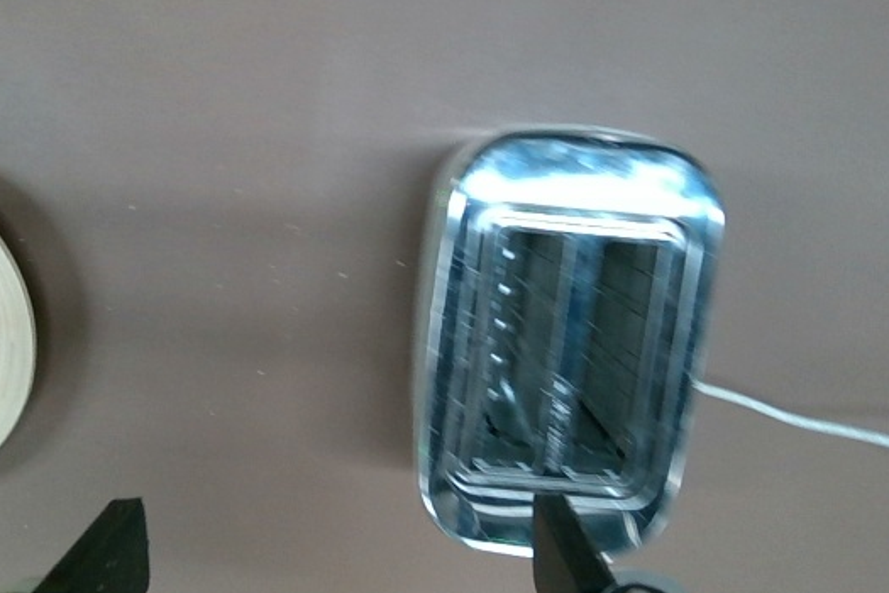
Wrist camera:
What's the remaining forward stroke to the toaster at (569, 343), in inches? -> 8.1
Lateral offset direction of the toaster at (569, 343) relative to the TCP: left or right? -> right
